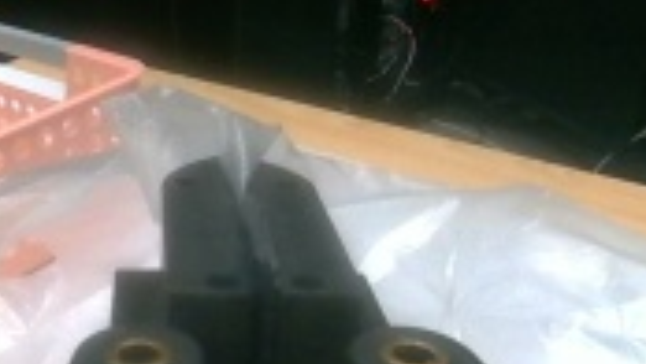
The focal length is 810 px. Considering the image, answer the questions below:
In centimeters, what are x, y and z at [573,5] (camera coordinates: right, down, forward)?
(51.9, -37.6, 186.8)

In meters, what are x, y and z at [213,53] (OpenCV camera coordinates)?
(-0.216, -0.248, 1.563)

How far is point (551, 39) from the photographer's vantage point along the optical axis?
6.307ft

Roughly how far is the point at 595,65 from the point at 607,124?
12.8 cm

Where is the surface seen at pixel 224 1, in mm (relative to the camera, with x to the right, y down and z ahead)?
(-187, -335, 1508)

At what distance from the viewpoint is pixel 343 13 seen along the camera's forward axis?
193.1 cm

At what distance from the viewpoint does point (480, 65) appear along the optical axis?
6.835 feet

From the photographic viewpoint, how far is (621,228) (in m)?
0.445

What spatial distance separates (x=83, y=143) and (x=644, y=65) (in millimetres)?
1595

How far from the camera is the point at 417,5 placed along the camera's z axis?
2.095m

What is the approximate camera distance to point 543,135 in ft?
6.425

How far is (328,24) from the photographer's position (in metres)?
1.762

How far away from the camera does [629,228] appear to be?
46.5 cm

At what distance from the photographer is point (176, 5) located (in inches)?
61.44
